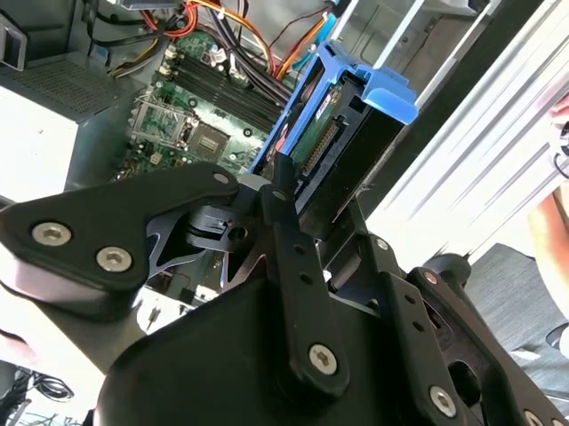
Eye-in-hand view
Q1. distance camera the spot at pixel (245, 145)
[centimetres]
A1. Close to 44.8 centimetres.

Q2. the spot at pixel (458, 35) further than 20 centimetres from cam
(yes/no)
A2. yes

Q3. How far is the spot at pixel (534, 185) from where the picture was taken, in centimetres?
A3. It's about 46.8 centimetres away.

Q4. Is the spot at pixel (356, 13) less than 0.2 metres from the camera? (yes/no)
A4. no

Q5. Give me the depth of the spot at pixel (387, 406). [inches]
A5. 2.7 inches or so.

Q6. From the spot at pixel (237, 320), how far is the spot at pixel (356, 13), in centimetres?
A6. Roughly 39.8 centimetres in a straight line.

